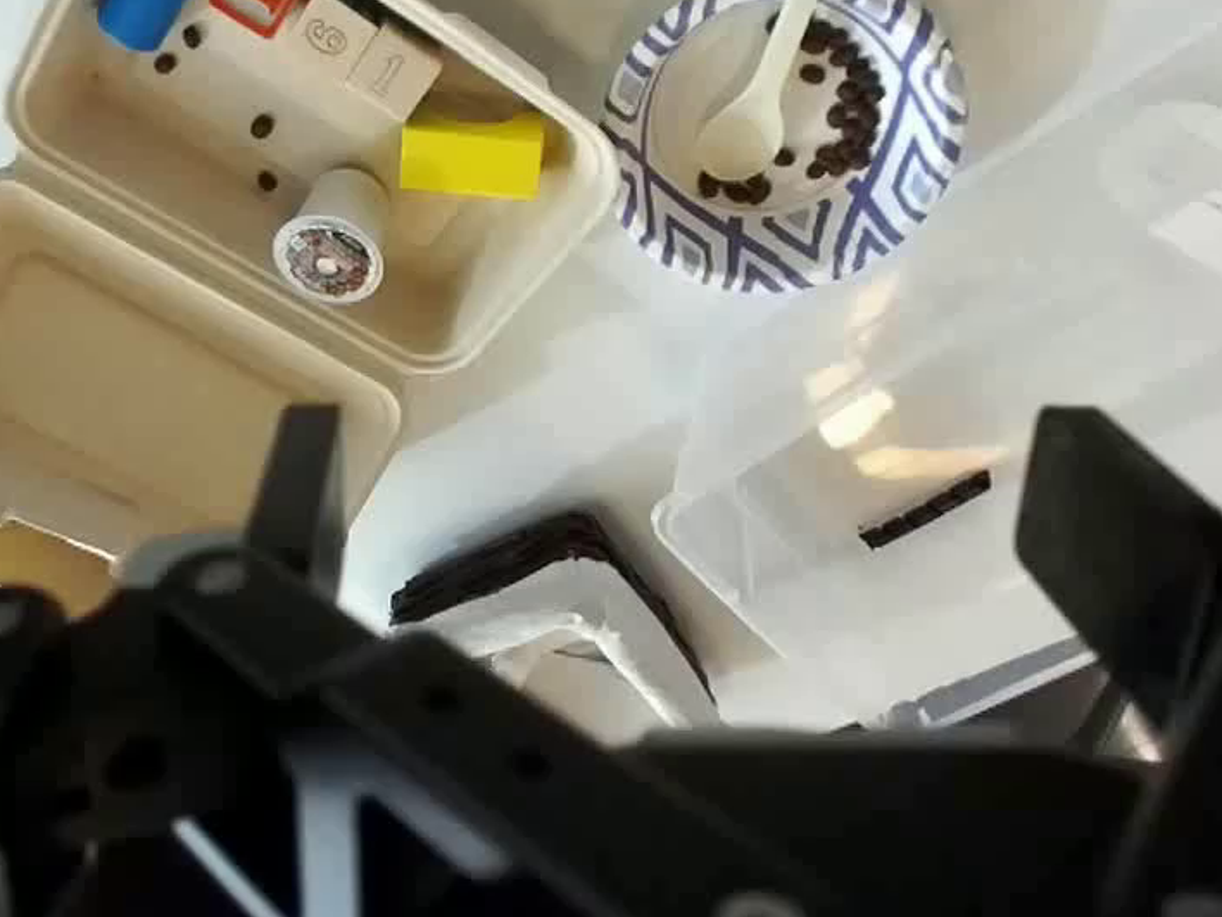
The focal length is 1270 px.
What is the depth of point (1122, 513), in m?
0.138
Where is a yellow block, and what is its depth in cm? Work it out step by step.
Pixel: (465, 156)
Edges: (400, 149), (540, 156)
Size in pixels = sqrt((540 - 400)^2 + (156 - 149)^2) = 140 px
True size: about 6.0 cm
Depth = focal length * true size / size in pixels = 1270 * 6.0 / 140 = 54.4 cm
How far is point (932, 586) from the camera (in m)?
0.703
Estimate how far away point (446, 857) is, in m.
0.082
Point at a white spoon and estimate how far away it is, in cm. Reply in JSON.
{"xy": [741, 139], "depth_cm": 56.2}
